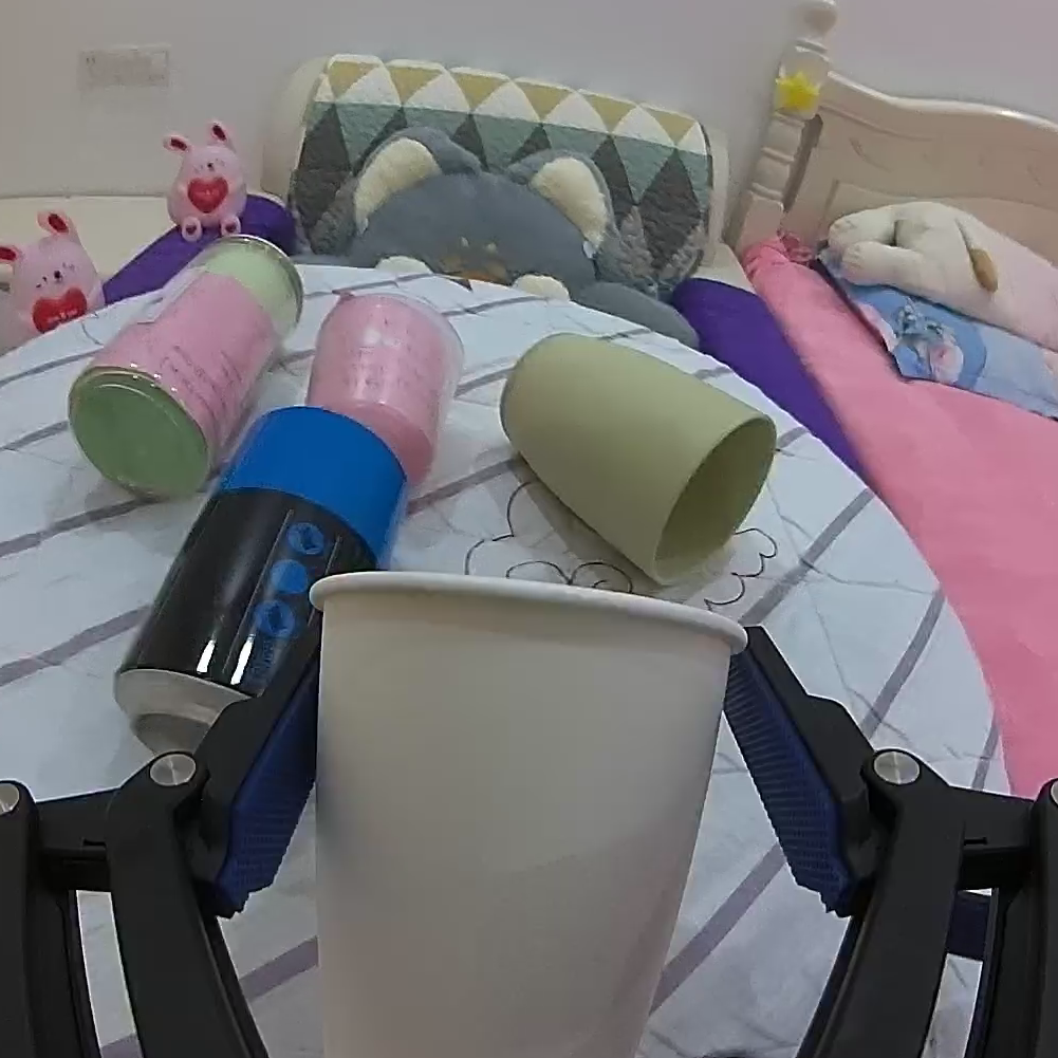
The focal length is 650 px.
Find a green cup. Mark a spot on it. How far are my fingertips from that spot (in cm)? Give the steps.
Where the fingertips would meet: at (526, 636), depth ≈ 13.1 cm
Green cup: at (639, 449), depth ≈ 23.0 cm
Forward = object depth - fingertip depth = 23.0 - 13.1 = 9.9 cm
Right of the fingertips ≈ 4.0 cm
Down from the fingertips ≈ -4.1 cm
Distance = √(forward² + right² + down²) = √(9.9² + 4.0² + (-4.1)²) = 11.4 cm
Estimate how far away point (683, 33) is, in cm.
93.2
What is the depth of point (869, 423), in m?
0.72
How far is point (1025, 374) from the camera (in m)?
0.90
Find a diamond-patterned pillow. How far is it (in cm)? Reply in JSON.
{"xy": [513, 111], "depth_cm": 92.3}
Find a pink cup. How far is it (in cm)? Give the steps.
Position in the image: (386, 375)
Edges: (312, 360), (450, 403)
Apparent size = √((450 - 312)² + (403 - 360)²) = 145 px
Real size ≈ 6.0 cm
Distance from the camera = focal length · real size / apparent size = 650 · 6.0 / 145 = 26.9 cm
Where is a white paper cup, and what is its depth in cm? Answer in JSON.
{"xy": [513, 840], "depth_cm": 7.3}
